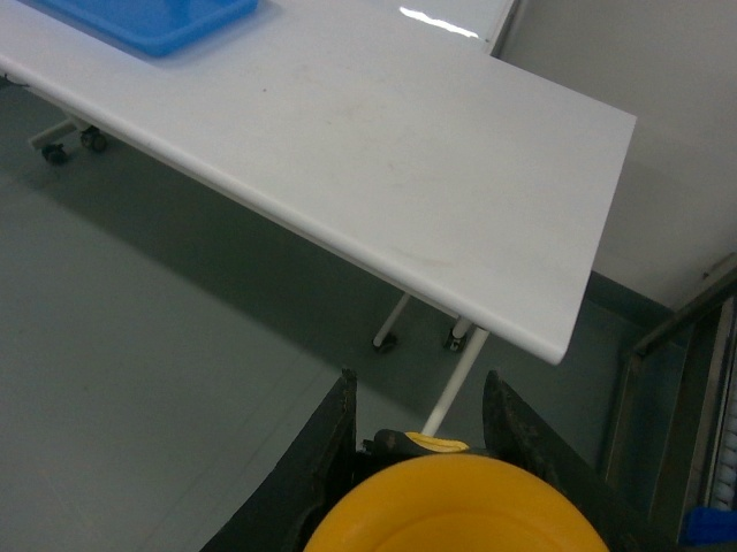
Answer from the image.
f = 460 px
- Which has more distance from the camera: the yellow button at (455, 505) or the surface at (127, 44)?
- The surface at (127, 44)
- The surface at (516, 304) is less than 68 cm from camera, true?
- Yes
- What is the distance between the camera and the surface at (348, 524)?
- About 6.6 cm
- Are the camera and the surface at (514, 419) separated by more than 5.2 cm?
- Yes
- Depth of the surface at (167, 27) from the viewer?
- About 63.9 cm
